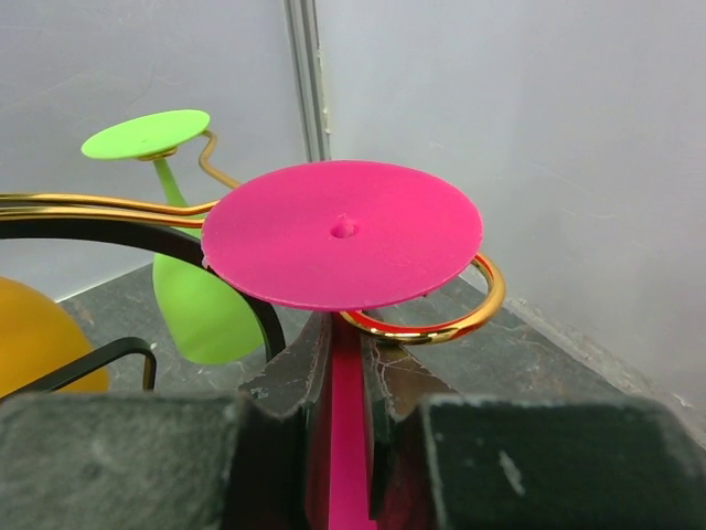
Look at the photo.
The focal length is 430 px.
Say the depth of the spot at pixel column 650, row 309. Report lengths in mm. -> roughly 331 millimeters
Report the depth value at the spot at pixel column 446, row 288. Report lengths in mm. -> roughly 492 millimeters
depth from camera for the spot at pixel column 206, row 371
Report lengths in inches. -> roughly 16.9 inches
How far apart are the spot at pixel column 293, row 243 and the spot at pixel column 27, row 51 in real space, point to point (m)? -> roughly 0.527 meters
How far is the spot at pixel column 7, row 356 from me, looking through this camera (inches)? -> roughly 9.3 inches
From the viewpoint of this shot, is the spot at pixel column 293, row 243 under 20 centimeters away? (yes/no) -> yes
